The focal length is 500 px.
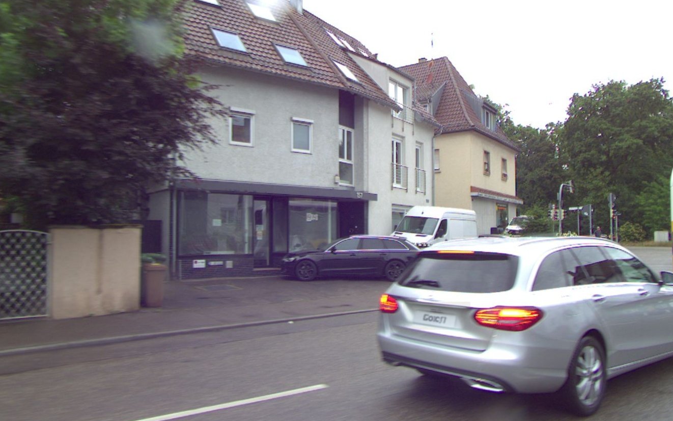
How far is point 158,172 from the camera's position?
1001 cm

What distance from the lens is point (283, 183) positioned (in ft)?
58.0

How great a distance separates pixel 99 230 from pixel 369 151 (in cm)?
1378

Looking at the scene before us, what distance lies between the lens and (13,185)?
25.8 ft

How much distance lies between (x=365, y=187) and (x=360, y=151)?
148cm

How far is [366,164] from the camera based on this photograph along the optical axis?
21472 mm

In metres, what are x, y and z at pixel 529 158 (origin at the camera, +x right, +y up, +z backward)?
(25.04, 6.50, -67.16)

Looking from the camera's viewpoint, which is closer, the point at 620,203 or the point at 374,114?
the point at 374,114

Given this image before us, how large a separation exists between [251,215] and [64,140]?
13265 millimetres

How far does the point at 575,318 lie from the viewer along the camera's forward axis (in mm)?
4254

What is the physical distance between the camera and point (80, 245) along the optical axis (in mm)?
9529

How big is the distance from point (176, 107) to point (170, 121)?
102cm

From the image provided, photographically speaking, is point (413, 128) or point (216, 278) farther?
point (413, 128)

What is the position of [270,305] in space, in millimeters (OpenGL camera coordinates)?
(-1497, -2039, -11071)

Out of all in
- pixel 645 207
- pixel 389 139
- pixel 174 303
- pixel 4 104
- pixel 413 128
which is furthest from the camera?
pixel 645 207

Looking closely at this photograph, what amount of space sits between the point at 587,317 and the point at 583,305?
6.8 inches

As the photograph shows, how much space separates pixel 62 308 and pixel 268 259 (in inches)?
387

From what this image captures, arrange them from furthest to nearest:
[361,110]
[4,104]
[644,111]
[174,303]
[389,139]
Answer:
[644,111]
[389,139]
[361,110]
[174,303]
[4,104]

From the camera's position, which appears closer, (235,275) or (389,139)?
(235,275)

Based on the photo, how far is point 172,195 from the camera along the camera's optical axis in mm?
15696

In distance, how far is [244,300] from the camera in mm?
11383

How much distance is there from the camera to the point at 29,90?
26.6ft

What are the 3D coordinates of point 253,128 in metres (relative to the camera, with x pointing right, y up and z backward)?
(-2.97, 2.79, -17.67)
